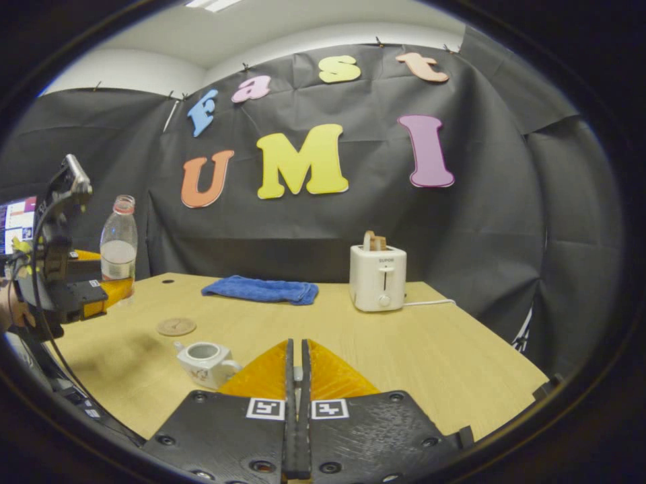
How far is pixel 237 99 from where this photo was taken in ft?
2.634

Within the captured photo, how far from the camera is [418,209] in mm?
638

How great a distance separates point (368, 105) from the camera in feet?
2.133

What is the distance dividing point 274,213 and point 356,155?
37.6 centimetres

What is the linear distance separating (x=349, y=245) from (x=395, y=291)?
272 millimetres

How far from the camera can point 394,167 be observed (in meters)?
0.633

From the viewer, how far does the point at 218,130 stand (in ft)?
2.738

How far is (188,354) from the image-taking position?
199 mm

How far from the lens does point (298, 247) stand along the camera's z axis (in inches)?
29.50

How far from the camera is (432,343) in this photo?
32.1 cm

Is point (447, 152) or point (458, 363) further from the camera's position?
point (447, 152)

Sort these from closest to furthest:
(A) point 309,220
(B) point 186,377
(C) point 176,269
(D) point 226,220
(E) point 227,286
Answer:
1. (B) point 186,377
2. (E) point 227,286
3. (A) point 309,220
4. (D) point 226,220
5. (C) point 176,269

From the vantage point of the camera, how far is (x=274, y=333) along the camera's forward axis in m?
0.393

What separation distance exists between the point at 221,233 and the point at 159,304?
16.86 inches

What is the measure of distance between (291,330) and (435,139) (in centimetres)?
76.5

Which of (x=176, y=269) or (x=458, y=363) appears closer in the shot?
(x=458, y=363)

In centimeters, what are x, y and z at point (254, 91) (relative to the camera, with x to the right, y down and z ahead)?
(-31.0, -86.4, 77.7)

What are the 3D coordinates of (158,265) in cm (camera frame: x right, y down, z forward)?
(-88.4, 13.9, 90.6)

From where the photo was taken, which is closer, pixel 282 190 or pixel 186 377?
pixel 186 377

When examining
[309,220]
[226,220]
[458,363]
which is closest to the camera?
[458,363]

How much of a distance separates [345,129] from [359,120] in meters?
0.069

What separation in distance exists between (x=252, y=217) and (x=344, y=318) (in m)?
0.543

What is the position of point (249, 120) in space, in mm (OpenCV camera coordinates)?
(-312, -631, 787)
